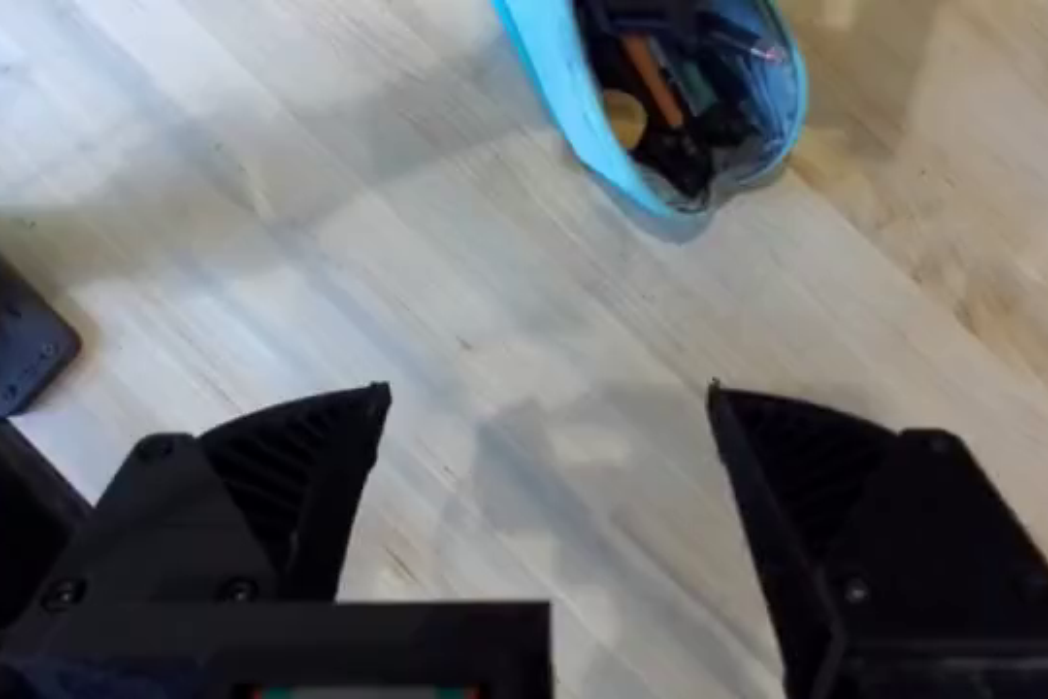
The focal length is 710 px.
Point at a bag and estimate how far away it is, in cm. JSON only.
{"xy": [717, 45], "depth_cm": 39.1}
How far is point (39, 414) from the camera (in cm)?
45.5
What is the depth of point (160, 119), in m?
0.45
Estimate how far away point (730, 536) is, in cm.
42.1
